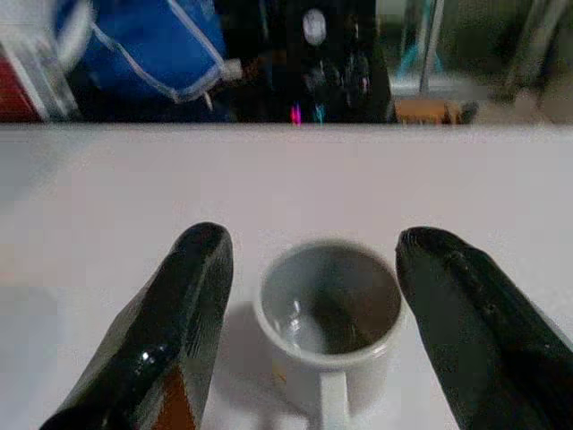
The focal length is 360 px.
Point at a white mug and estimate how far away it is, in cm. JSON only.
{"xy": [329, 306], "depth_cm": 26.4}
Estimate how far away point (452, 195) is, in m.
0.38
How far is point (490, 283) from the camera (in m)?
0.07
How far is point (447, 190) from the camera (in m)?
0.38
